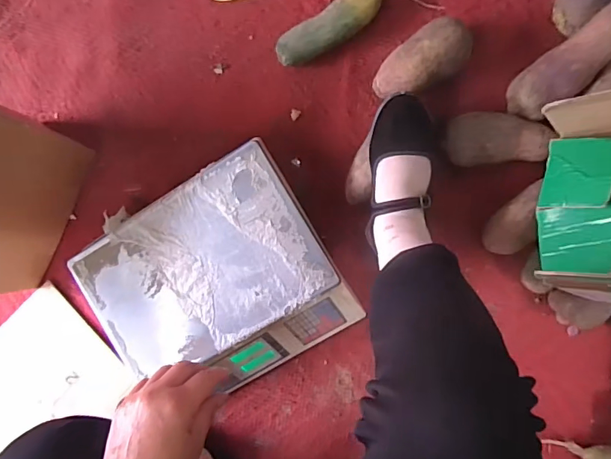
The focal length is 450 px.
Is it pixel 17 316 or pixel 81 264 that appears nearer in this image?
pixel 81 264

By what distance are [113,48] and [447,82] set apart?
54.1 centimetres

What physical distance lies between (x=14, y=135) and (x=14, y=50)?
12.35 inches

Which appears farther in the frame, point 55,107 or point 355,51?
point 55,107

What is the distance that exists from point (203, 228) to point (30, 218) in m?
0.26

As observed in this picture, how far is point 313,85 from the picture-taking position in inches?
28.13

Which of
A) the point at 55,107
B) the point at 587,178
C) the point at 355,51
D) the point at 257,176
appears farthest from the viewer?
the point at 55,107

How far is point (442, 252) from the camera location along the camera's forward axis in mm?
472

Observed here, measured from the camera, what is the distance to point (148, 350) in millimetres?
640

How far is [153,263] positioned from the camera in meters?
0.64

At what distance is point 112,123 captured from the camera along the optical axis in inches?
30.08

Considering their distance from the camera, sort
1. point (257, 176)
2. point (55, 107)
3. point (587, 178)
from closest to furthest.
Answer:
point (587, 178) < point (257, 176) < point (55, 107)

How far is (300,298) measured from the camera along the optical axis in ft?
2.02

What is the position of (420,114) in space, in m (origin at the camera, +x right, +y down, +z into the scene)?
(0.149, -0.148, 0.600)

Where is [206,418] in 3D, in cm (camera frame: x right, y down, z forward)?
(-8.3, 15.8, 36.7)

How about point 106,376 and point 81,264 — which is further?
point 106,376

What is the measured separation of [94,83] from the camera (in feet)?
2.53

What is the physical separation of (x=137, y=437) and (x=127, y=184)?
1.652 ft

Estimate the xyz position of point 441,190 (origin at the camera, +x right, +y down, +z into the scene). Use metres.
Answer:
(0.205, -0.057, 0.697)

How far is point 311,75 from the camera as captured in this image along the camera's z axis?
2.340 feet

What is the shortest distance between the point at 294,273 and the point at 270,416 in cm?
27.0

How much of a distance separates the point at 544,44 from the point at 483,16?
0.10m

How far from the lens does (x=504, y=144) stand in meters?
0.63
